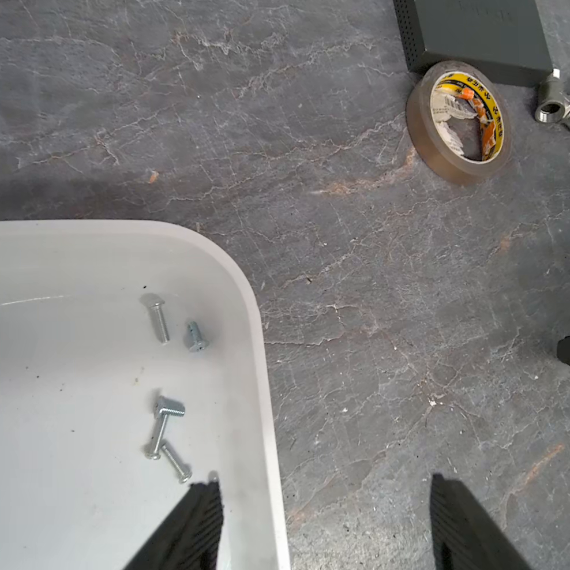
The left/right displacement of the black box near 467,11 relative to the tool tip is 132 millimeters to the right.
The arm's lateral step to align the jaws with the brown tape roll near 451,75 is 113 millimeters to the right.
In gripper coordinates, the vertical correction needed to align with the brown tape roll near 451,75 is 91 millimeters up.
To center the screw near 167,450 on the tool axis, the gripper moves 83 millimeters to the left and 80 millimeters down.
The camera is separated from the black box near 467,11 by 345 millimeters.
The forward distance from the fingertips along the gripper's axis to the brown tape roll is 312 millimeters.
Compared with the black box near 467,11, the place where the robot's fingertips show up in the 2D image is lower.
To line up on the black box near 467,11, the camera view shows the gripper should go up.
